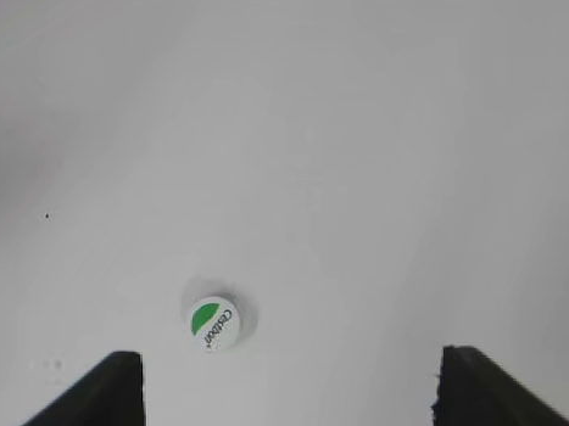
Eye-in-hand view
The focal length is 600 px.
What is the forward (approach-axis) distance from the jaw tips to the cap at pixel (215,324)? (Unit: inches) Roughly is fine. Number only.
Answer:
7
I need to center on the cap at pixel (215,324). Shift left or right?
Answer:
left
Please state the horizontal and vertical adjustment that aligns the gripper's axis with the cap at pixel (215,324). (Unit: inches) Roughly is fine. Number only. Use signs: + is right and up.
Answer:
(-2, -4)
